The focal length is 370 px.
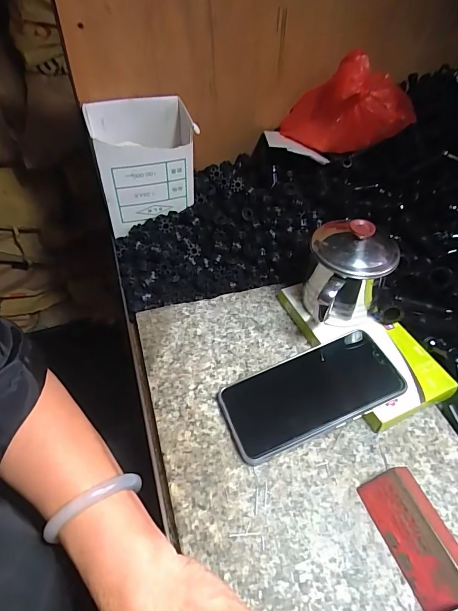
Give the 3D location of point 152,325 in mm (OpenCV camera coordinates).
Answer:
(-84, 22, 410)

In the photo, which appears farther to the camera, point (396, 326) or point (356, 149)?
point (356, 149)

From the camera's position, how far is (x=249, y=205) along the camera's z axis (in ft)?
1.65

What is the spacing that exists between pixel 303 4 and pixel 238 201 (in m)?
0.23

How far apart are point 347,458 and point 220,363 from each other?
0.473 ft

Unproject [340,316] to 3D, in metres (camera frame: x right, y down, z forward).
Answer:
(0.115, 0.012, 0.384)

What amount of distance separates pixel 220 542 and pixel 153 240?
33.3cm

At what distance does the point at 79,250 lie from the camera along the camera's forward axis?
103.6 cm

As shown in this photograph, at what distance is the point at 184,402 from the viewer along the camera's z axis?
1.148 feet

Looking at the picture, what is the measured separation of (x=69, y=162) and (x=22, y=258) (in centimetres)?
38.8

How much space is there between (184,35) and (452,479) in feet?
1.73

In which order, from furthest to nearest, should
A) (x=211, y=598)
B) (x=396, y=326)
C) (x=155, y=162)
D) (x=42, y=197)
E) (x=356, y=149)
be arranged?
(x=42, y=197) > (x=356, y=149) > (x=155, y=162) > (x=396, y=326) > (x=211, y=598)

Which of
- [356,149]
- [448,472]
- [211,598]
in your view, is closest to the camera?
[211,598]

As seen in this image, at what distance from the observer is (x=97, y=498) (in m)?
0.25

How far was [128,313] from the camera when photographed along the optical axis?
0.43 m

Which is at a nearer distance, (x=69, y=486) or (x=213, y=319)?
(x=69, y=486)

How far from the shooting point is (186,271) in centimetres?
47.2

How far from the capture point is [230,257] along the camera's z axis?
1.566ft

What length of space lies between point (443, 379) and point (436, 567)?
6.14 inches

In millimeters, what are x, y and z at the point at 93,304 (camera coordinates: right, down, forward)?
(-464, -3, 1282)

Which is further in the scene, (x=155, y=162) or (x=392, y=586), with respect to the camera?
(x=155, y=162)

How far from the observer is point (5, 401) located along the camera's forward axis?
0.28 meters

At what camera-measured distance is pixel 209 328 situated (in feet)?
1.34
